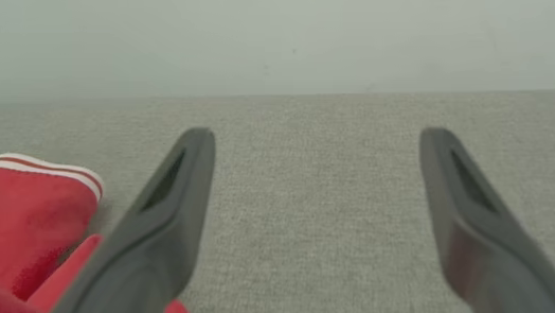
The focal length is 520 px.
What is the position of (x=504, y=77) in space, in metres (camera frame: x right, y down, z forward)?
(0.274, -0.095, 0.599)

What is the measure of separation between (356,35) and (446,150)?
20.90 inches

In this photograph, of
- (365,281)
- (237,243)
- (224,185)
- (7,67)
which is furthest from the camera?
(7,67)

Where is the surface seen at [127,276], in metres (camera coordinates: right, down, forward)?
(-0.022, 0.017, 0.078)

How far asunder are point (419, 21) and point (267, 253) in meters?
0.407

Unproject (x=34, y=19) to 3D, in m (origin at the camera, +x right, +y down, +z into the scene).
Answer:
(-0.308, -0.175, 0.661)

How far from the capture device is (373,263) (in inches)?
10.22

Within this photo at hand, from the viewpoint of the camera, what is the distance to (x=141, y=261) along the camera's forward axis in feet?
0.264

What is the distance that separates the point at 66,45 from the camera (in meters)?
0.672

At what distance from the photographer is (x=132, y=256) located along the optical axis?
0.081m

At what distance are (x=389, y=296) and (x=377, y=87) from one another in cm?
42.7

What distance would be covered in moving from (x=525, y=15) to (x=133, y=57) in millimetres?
479

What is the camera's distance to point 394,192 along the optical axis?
0.303 m

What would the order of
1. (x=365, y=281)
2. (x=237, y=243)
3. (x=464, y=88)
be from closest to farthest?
(x=365, y=281) → (x=237, y=243) → (x=464, y=88)

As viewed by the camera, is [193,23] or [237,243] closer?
[237,243]

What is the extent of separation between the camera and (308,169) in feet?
1.097

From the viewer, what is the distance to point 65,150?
0.392m

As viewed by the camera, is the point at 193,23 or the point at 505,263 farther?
the point at 193,23

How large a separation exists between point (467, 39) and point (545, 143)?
284 millimetres

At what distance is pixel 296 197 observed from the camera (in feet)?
1.016

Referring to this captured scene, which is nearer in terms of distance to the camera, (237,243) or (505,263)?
(505,263)

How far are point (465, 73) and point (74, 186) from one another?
0.475 m

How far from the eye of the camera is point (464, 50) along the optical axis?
1.934 feet
